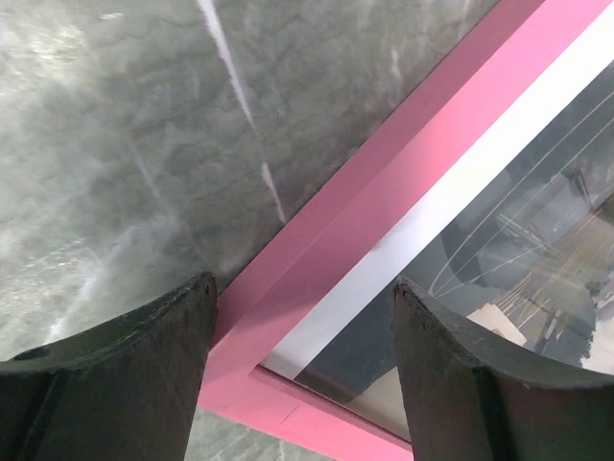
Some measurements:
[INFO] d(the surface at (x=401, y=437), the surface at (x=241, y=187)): 17.0cm
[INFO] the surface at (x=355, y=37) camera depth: 13.1cm
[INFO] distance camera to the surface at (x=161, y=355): 9.7cm
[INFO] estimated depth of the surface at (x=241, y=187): 14.1cm
